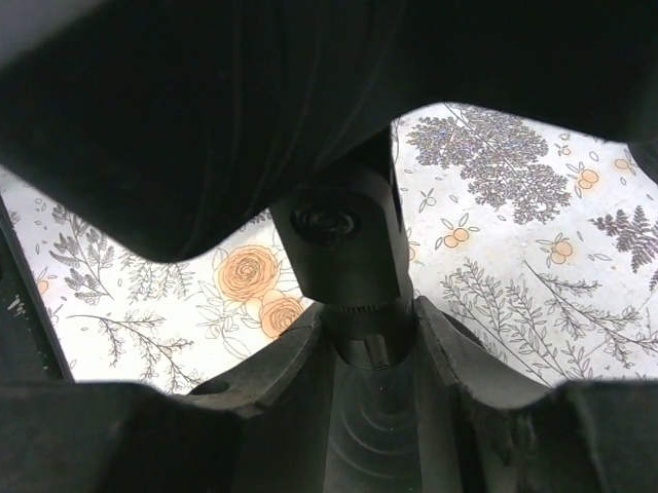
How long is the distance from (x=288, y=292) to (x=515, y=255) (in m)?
0.14

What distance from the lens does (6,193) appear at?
36.1 cm

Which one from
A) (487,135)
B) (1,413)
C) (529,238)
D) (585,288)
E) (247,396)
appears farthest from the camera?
(487,135)

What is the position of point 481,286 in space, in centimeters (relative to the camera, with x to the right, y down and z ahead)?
(8.8, 2.3, 24.9)

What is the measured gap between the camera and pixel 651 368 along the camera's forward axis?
0.684 ft

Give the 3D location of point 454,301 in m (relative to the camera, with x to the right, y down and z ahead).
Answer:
(0.072, 0.031, 0.248)

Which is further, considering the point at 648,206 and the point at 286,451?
the point at 648,206

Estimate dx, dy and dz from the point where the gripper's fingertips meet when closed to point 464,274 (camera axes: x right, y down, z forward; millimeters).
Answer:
(65, -3, 107)

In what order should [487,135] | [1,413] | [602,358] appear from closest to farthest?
[1,413] < [602,358] < [487,135]

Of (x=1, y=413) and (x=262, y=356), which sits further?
(x=262, y=356)

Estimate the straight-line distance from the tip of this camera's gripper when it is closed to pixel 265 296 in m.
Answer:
0.14

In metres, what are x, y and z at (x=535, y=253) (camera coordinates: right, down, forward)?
(0.123, 0.004, 0.253)

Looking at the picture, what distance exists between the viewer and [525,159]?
0.948ft

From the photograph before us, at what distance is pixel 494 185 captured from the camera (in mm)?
283

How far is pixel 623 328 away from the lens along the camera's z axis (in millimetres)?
221

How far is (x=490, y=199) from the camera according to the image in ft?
0.91

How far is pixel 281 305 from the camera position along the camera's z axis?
0.27m

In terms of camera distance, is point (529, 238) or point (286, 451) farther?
point (529, 238)

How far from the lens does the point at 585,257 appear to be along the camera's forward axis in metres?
0.25

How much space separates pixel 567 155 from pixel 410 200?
0.364ft

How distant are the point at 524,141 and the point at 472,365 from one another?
0.26 m

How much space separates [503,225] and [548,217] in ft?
0.09

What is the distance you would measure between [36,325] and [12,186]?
133 millimetres

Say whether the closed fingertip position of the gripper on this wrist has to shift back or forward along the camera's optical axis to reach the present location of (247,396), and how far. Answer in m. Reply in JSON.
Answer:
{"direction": "back", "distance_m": 0.077}

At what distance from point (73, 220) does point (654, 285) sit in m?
0.38

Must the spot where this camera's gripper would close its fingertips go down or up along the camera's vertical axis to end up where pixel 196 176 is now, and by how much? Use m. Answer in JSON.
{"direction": "up", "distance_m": 0.028}

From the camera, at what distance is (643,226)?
0.813 ft
